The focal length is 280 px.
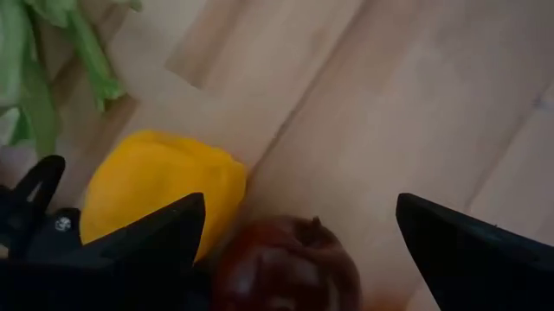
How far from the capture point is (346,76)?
0.19 meters

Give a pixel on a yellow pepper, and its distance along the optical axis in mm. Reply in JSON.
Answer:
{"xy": [156, 186], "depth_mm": 124}

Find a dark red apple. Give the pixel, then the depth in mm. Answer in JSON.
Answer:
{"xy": [286, 263], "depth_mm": 124}

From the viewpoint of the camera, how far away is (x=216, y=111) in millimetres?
189

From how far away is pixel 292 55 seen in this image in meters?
0.19

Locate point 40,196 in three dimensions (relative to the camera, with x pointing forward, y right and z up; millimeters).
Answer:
(174, -150, -24)

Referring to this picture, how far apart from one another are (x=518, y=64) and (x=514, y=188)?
0.09m

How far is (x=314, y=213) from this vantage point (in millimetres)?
191

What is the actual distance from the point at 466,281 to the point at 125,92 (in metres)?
0.21

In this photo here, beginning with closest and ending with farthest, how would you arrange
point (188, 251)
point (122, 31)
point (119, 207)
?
1. point (188, 251)
2. point (119, 207)
3. point (122, 31)

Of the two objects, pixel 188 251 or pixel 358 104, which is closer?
pixel 188 251

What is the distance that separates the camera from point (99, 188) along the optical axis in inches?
4.82

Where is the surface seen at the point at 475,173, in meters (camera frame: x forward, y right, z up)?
(0.193, 0.137, -0.010)

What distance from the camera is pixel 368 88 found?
0.625 feet

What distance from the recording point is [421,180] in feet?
0.63

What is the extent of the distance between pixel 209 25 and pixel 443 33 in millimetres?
160

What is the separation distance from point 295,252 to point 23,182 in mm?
175

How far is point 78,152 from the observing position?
188 mm

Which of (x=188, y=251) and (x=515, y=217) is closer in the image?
(x=188, y=251)
